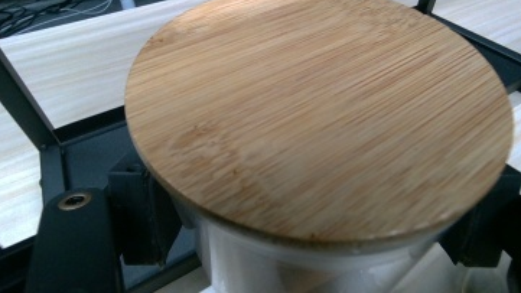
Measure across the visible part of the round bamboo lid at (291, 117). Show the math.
True size ~ 5.7 cm
Endpoints: (127, 117), (511, 117)
Size in the image = 511 - 127 = 384 px
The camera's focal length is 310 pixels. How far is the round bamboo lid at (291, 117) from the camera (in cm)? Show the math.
Distance from the camera = focal length * true size / size in the image = 310 * 5.7 / 384 = 4.6 cm
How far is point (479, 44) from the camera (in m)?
0.228
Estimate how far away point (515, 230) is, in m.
0.064
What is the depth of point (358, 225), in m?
0.036
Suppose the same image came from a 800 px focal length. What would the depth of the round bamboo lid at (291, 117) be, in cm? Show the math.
Distance from the camera = focal length * true size / size in the image = 800 * 5.7 / 384 = 11.9 cm
